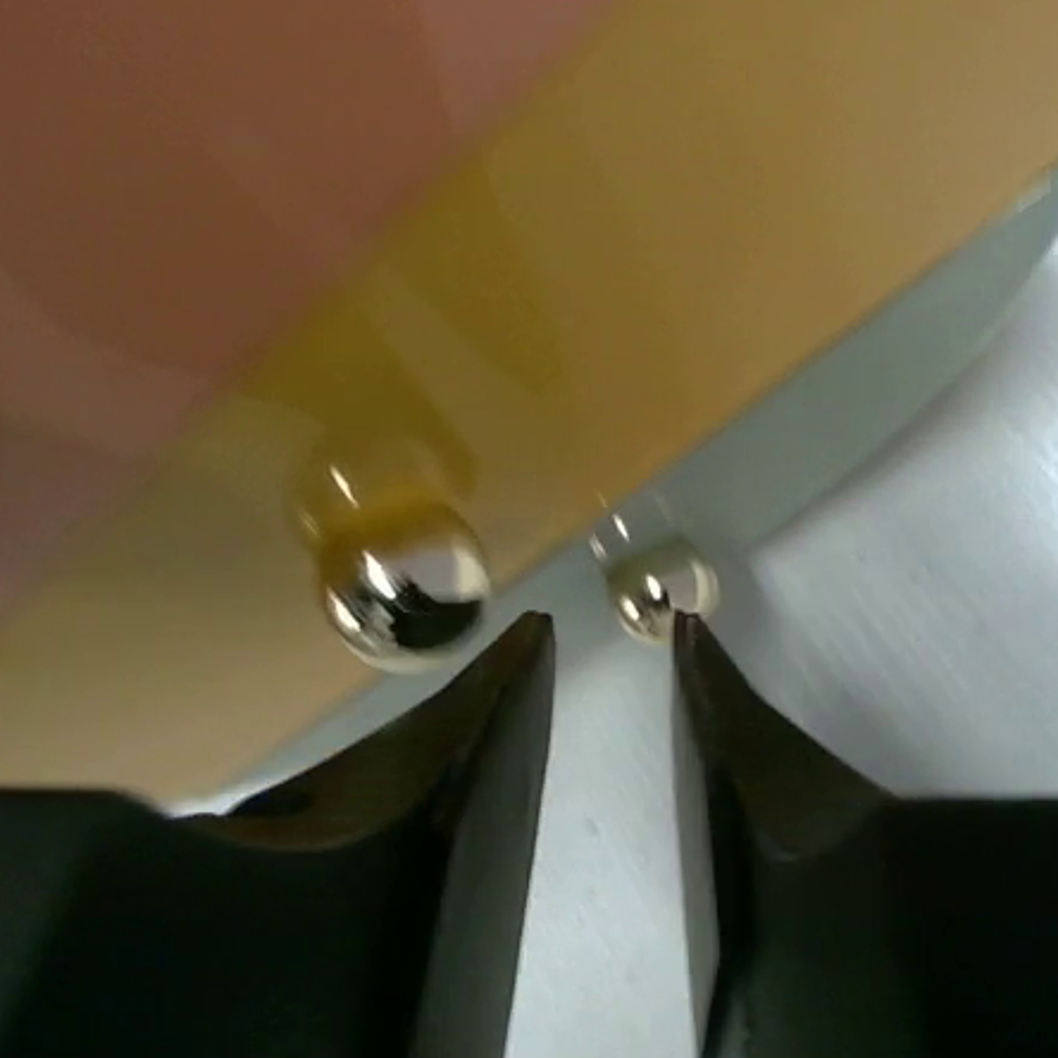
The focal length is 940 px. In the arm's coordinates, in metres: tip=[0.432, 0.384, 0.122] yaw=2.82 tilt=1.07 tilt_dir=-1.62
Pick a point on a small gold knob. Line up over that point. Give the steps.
Small gold knob: at (656, 592)
Going straight down, the gripper lands at: (805, 639)
Offset right in the image ≈ -0.013 m
Offset up in the image ≈ 0.009 m
Image right, in the arm's axes = (cos(yaw), sin(yaw)) = (cos(2.82), sin(2.82)) = (-0.949, 0.316)
Image up, in the arm's axes = (-sin(yaw), cos(yaw)) = (-0.316, -0.949)
Move = offset right × image right + offset up × image up = -0.013 × (-0.949, 0.316) + 0.009 × (-0.316, -0.949) = (0.009, -0.013) m
Goal = tip + move = (0.432, 0.384) + (0.009, -0.013) = (0.441, 0.371) m
Distance to move = √(0.009² + (-0.013)²) = 0.016 m
Lined up before moving (within 0.02 m)? 0.016 < 0.02, so yes
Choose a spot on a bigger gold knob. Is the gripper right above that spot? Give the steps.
Bigger gold knob: at (394, 584)
Going straight down, the gripper lands at: (805, 639)
Offset right in the image ≈ -0.010 m
Offset up in the image ≈ 0.006 m
Image right, in the arm's axes = (cos(yaw), sin(yaw)) = (cos(2.82), sin(2.82)) = (-0.949, 0.316)
Image up, in the arm's axes = (-sin(yaw), cos(yaw)) = (-0.316, -0.949)
Move = offset right × image right + offset up × image up = -0.010 × (-0.949, 0.316) + 0.006 × (-0.316, -0.949) = (0.008, -0.009) m
Goal = tip + move = (0.432, 0.384) + (0.008, -0.009) = (0.440, 0.375) m
Distance to move = √(0.008² + (-0.009)²) = 0.012 m
Lined up (within 0.02 m)? 0.012 < 0.02, so yes
